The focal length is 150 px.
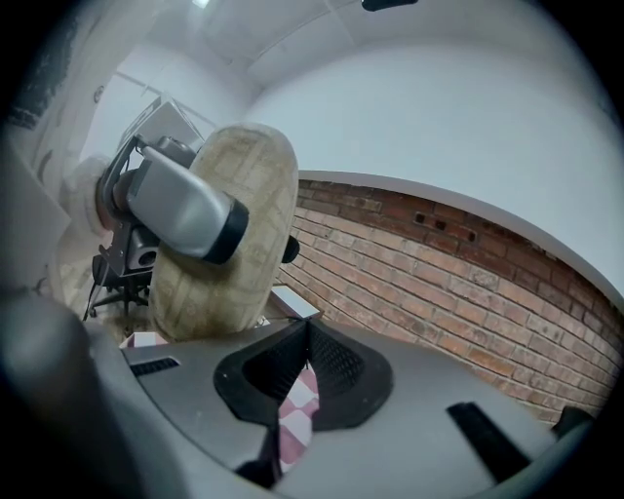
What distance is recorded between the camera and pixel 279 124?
90.5cm

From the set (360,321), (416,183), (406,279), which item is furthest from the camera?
(360,321)

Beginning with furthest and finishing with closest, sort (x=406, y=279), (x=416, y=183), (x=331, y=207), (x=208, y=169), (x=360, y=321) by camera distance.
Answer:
(x=331, y=207)
(x=360, y=321)
(x=406, y=279)
(x=416, y=183)
(x=208, y=169)

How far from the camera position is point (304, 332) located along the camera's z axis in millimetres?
81

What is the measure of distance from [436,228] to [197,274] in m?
0.612

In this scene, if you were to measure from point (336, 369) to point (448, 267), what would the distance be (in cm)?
53.9

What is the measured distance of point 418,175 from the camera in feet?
1.185

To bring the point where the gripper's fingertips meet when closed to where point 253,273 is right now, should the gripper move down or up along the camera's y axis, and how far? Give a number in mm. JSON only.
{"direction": "up", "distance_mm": 36}

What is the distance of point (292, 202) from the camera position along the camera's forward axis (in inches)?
4.23

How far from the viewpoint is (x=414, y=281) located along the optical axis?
43.4 cm

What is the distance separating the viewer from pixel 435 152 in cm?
33.2

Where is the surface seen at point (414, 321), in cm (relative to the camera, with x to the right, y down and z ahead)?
(33.9, 24.1, 40.4)

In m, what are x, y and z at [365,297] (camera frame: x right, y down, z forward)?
(0.195, 0.183, 0.516)

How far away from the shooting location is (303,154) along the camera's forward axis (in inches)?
26.21

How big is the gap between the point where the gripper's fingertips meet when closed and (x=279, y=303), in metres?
0.369

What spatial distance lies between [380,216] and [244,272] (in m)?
0.565

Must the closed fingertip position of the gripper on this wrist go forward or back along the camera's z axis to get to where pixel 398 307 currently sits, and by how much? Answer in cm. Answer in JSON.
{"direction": "forward", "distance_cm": 33.9}

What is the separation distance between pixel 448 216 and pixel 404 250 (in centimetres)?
20.4

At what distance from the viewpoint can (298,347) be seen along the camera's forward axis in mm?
76

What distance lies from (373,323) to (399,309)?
10.3cm

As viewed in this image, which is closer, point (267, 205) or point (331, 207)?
point (267, 205)

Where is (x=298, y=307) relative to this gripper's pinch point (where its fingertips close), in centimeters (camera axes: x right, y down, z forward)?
(-3.6, 13.2, 33.6)

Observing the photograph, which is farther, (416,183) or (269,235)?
(416,183)

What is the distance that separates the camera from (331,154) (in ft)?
1.848

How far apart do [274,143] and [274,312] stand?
18.13 inches

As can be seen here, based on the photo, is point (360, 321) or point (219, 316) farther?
point (360, 321)

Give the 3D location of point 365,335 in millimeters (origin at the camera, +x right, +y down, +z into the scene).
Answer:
(25, 42, 63)
